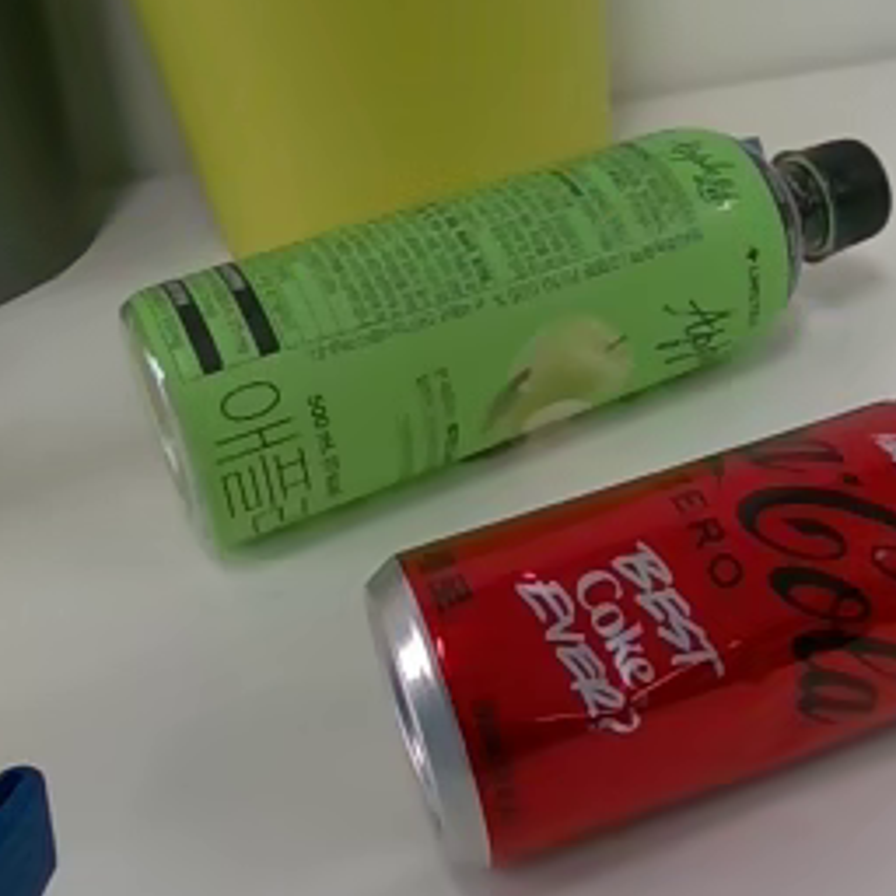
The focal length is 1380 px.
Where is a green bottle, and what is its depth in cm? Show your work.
Position in the image: (481, 327)
Opposite edges: (484, 190), (562, 422)
Size in the image = √((562 − 484)² + (422 − 190)²) = 245 px
Physical size ≈ 6.1 cm
Depth = focal length × physical size ÷ size in the image = 1380 × 6.1 ÷ 245 = 34.4 cm
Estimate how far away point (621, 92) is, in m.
0.639
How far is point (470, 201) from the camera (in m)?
0.337
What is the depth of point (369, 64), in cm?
45.2
